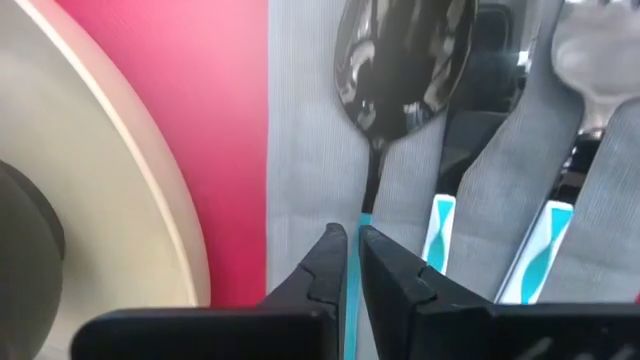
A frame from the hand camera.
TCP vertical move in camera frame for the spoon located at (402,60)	Up.
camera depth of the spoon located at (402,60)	91 millimeters.
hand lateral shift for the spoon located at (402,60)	11 millimeters to the right.
